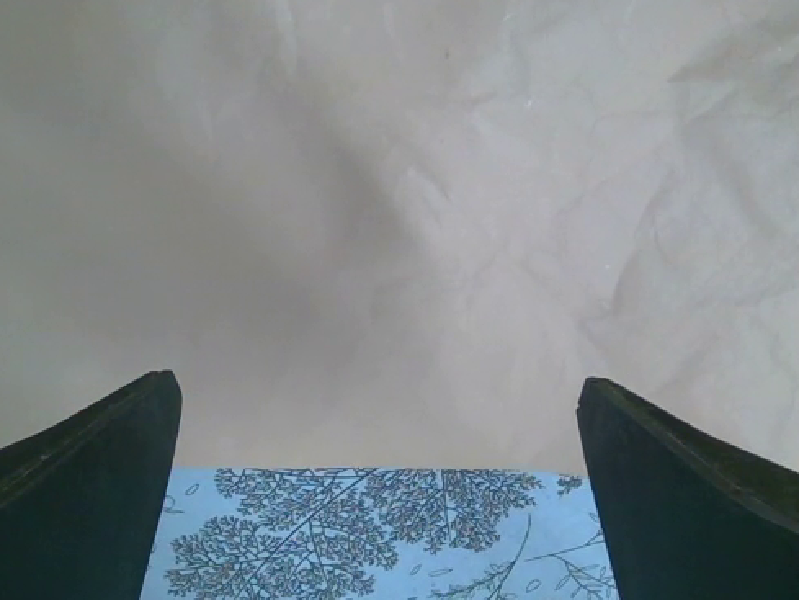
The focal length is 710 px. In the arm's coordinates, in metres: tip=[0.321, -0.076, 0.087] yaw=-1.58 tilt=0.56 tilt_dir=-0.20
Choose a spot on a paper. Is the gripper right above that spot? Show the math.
Paper: pixel (391, 162)
Where the gripper would land: (356, 280)
Error right in the picture ≈ 0.012 m
Error up in the picture ≈ 0.037 m
Picture right, in the arm's axes = (cos(yaw), sin(yaw)) = (cos(-1.58), sin(-1.58)) = (-0.009, -1.000)
Picture up, in the arm's axes = (-sin(yaw), cos(yaw)) = (1.000, -0.009)
Move = error right × picture right + error up × picture up = 0.012 × (-0.009, -1.000) + 0.037 × (1.000, -0.009) = (0.037, -0.012) m
New position = tip + move = (0.321, -0.076) + (0.037, -0.012) = (0.358, -0.088) m
Distance to move = √(0.037² + (-0.012)²) = 0.039 m
Lined up (within 0.02 m)? 0.039 ≥ 0.02, so no
